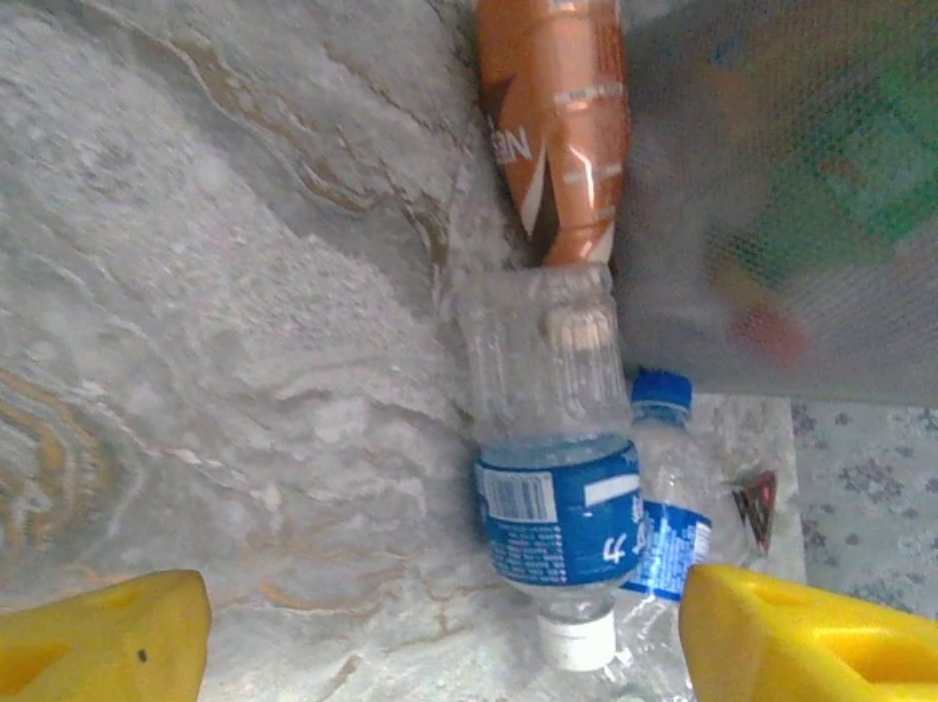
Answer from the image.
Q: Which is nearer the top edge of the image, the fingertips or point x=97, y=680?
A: The fingertips are nearer the top of the image than point x=97, y=680.
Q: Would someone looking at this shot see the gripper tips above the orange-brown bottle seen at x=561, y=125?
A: No.
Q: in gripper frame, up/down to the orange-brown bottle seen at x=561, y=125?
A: Jog 51 mm up.
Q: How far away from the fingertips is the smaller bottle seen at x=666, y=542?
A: My estimate: 220 mm.
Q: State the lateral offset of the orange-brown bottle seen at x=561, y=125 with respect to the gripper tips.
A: It comes to 47 mm right.
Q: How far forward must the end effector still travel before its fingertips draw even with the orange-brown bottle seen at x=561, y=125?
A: Something like 195 mm.
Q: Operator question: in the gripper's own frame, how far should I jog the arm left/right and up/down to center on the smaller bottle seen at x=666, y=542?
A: Move 102 mm right and 121 mm down.
